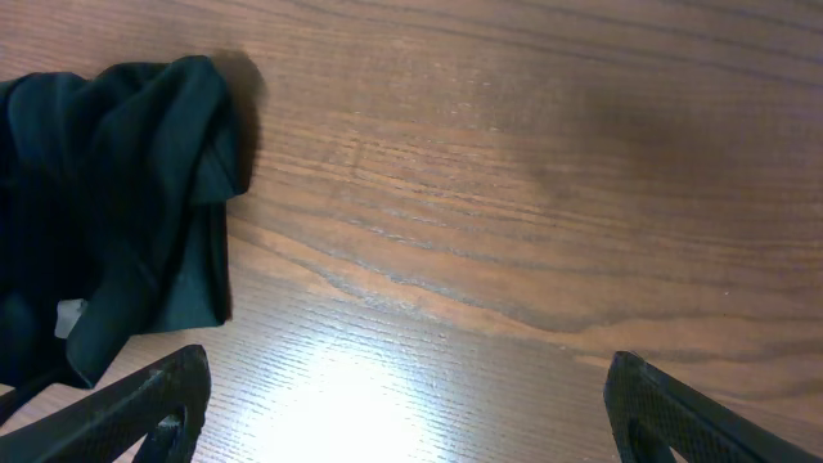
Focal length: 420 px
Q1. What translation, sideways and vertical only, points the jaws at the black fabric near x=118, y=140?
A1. 206 mm left / 7 mm up

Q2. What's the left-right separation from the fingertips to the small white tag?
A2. 243 mm left

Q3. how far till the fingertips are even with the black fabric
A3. 219 mm

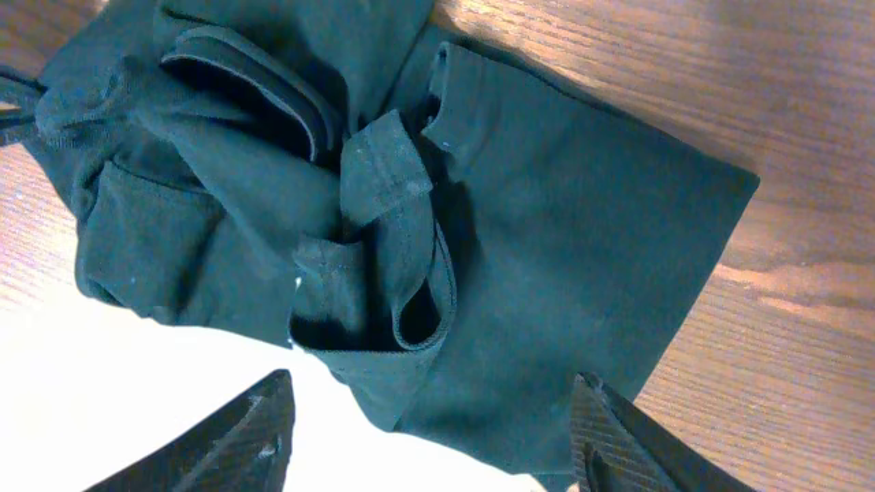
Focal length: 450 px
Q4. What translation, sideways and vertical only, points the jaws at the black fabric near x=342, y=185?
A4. 43 mm left / 11 mm up

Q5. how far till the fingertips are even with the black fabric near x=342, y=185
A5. 126 mm

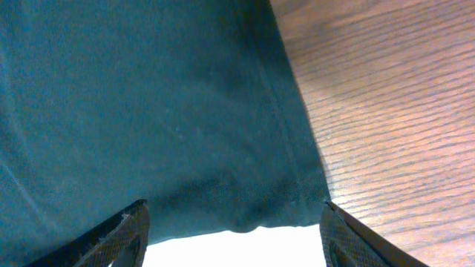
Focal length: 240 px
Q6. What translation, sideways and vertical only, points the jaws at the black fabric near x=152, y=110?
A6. 58 mm left / 15 mm up

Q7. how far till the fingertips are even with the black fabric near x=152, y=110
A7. 86 mm

